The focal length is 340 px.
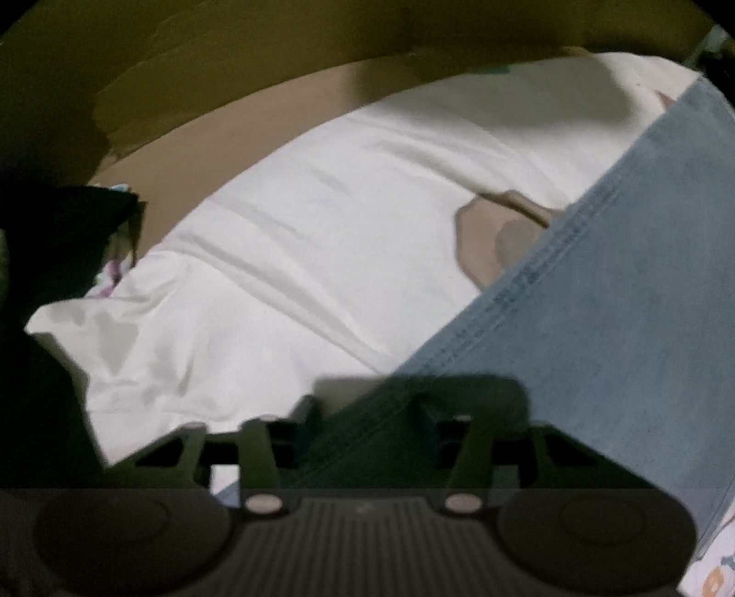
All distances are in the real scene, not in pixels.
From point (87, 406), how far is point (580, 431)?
0.815ft

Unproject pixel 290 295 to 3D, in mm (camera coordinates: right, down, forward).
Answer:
(-36, -9, 154)

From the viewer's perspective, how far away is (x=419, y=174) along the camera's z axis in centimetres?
16.3

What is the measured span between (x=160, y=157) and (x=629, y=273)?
0.333 m

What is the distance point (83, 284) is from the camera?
17.0 cm

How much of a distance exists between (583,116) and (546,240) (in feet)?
0.376

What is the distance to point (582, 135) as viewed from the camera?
158mm

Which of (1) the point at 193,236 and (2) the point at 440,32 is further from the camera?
(2) the point at 440,32

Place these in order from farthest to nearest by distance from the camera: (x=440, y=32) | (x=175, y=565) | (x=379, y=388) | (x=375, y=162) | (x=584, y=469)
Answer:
1. (x=440, y=32)
2. (x=375, y=162)
3. (x=379, y=388)
4. (x=584, y=469)
5. (x=175, y=565)

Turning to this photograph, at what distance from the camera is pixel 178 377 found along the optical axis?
5.80 inches

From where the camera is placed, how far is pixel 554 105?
6.55 inches

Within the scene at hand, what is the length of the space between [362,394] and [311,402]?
0.072ft

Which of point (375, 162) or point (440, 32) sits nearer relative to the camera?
point (375, 162)

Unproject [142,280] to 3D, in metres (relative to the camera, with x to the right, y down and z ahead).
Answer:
(-0.130, -0.020, 0.164)

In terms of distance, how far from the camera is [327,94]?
205 millimetres

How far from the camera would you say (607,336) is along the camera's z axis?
128 millimetres

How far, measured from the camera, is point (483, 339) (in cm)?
13.5

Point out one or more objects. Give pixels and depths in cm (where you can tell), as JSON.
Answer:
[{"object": "light blue denim garment", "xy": [596, 344], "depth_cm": 12.8}, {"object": "white cloth", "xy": [298, 256], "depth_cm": 15.9}, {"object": "dark cloth", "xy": [55, 238]}]
